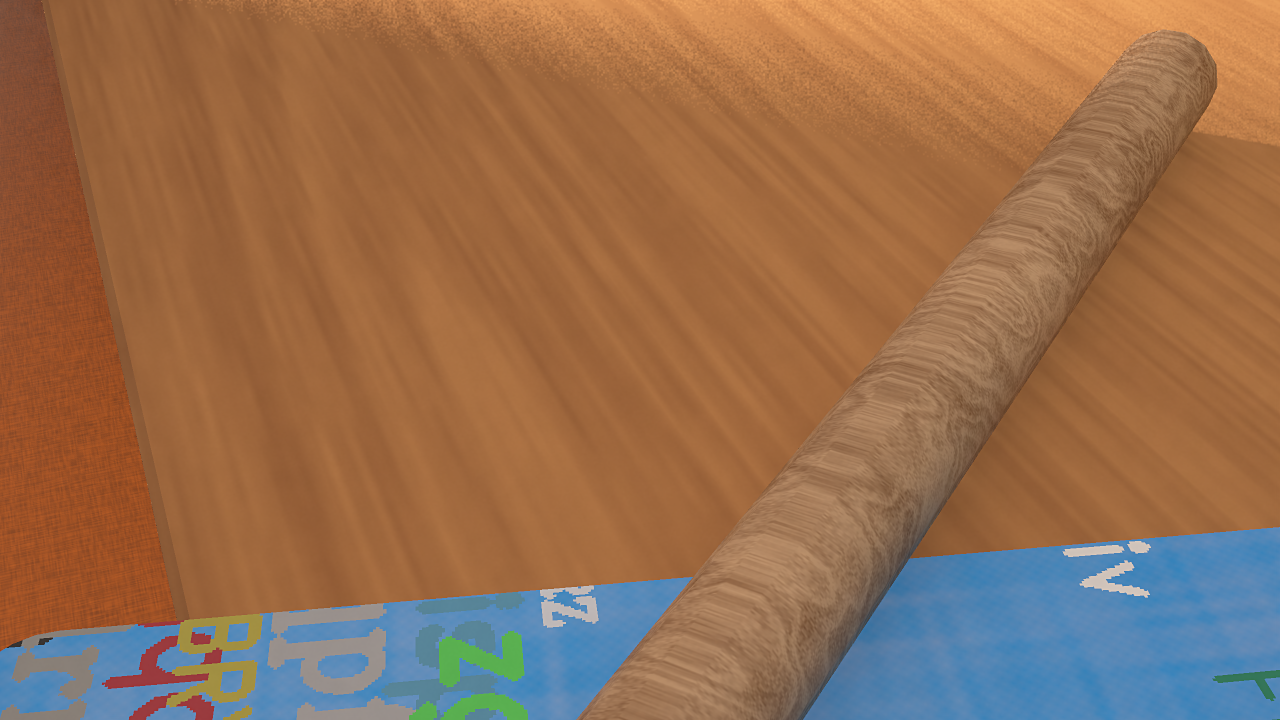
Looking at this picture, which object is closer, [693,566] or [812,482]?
[812,482]

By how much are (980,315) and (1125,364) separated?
4.9 centimetres

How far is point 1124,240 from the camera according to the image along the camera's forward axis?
0.371m

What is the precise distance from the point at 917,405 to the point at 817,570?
4.5 cm

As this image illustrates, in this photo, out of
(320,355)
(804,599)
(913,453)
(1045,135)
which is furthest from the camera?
(1045,135)

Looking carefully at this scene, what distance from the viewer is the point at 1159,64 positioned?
389mm

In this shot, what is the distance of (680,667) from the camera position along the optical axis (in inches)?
8.60

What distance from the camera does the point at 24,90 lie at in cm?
240.6

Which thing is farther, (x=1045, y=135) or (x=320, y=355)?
(x=1045, y=135)

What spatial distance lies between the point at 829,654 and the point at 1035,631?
0.146 ft

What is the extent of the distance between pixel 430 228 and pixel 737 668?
0.185 m

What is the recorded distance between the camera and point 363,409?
1.039ft

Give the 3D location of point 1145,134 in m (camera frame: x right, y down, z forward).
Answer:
(0.112, -0.050, 0.364)

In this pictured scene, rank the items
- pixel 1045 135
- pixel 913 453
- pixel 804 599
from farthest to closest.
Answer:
pixel 1045 135
pixel 913 453
pixel 804 599

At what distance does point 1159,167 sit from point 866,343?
0.087 meters

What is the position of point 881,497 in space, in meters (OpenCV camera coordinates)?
(0.037, 0.021, 0.253)

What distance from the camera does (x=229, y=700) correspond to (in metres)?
0.250

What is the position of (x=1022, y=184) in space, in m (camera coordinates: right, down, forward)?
(0.080, -0.037, 0.342)

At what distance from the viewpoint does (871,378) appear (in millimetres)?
280

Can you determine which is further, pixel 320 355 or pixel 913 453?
pixel 320 355

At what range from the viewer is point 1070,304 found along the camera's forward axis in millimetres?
319

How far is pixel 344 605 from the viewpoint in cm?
26.9

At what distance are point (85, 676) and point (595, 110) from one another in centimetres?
22.6
